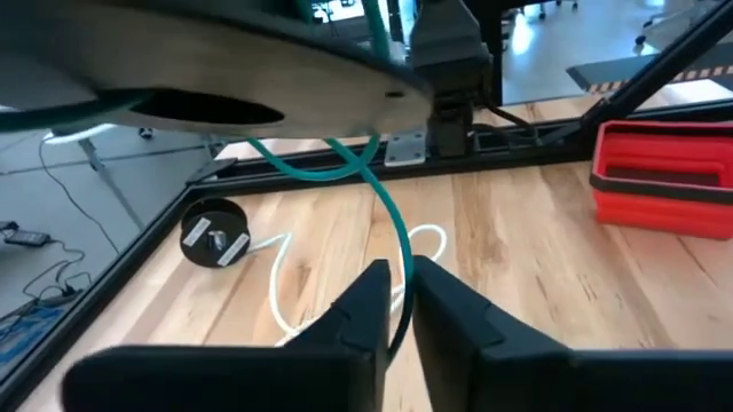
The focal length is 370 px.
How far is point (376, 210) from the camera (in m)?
0.42
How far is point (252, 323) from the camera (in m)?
0.33
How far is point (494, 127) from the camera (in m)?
0.47
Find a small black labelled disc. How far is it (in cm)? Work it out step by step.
Pixel: (214, 230)
Edge pixels: (215, 198), (215, 267)
Span in the image = 267 - 198 = 69 px
Physical span: about 7.2 cm
Distance = focal length * physical span / span in the image = 370 * 7.2 / 69 = 38.6 cm
